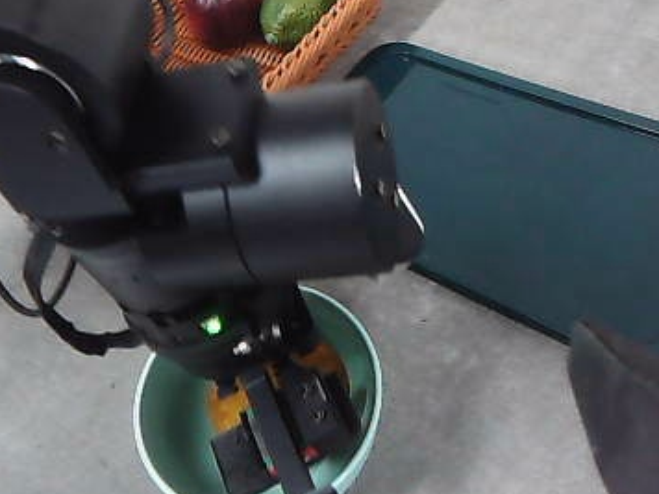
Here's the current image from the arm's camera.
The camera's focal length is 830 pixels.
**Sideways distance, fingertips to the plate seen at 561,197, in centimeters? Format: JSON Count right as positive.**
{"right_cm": 17.6}

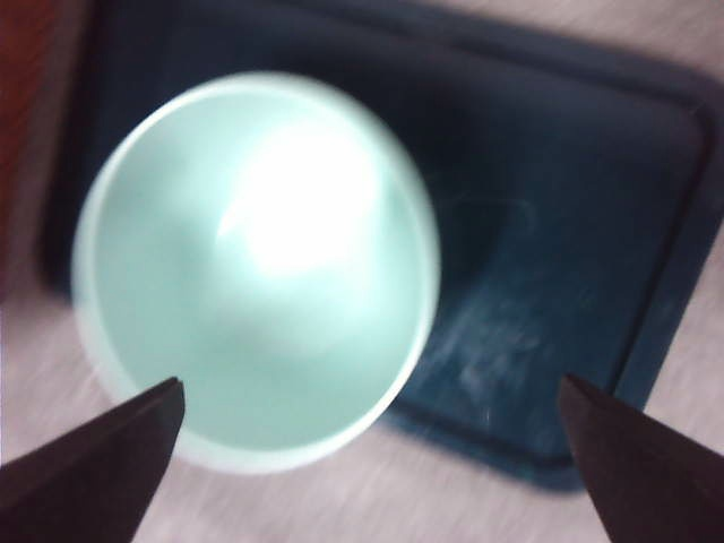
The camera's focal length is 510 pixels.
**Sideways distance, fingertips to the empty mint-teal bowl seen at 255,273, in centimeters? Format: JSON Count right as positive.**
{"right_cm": -5.1}

